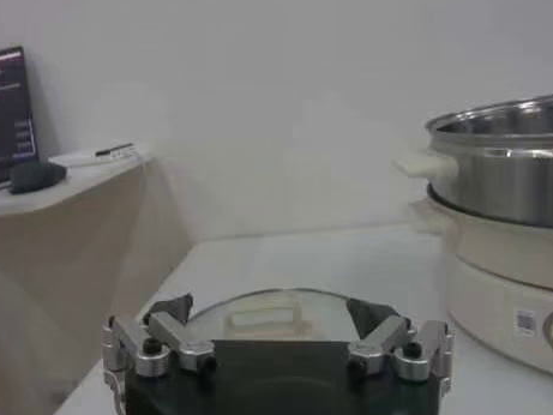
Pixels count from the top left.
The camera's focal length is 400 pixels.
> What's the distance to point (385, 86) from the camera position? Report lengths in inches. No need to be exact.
28 in.
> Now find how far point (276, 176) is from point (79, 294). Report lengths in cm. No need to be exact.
About 58 cm, straight-line.
